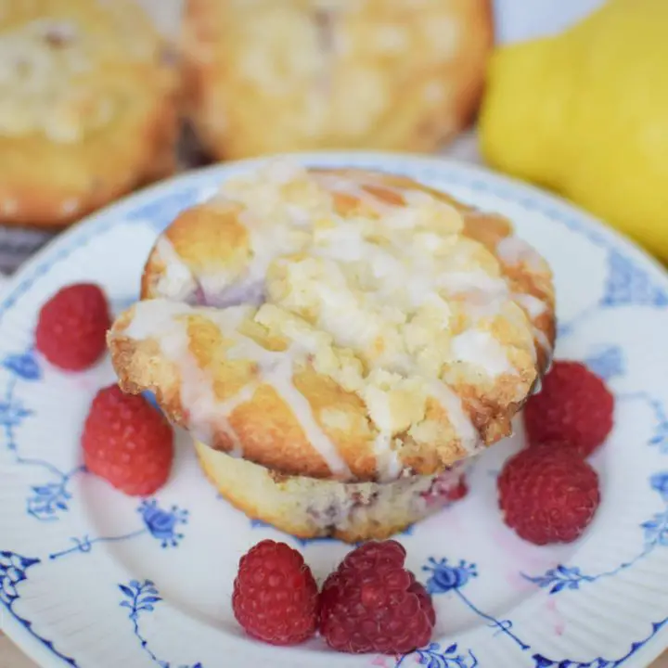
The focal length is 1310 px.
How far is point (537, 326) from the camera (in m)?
0.258
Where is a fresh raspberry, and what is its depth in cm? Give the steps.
Pixel: (375, 603)
Endpoints: (340, 565), (417, 647)
Size in the image = √((417 − 340)² + (647 − 565)²) = 112 px
True size ≈ 2.0 cm
Distance = focal length × true size / size in the image = 1310 × 2.0 / 112 = 23.4 cm
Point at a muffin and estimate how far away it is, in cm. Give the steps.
Pixel: (338, 342)
Endpoints: (108, 339), (553, 342)
Size in the image = √((553 − 108)² + (342 − 339)²) = 445 px
True size ≈ 8.5 cm
Distance = focal length × true size / size in the image = 1310 × 8.5 / 445 = 25.0 cm
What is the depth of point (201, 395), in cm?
24.0
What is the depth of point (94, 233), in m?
0.311
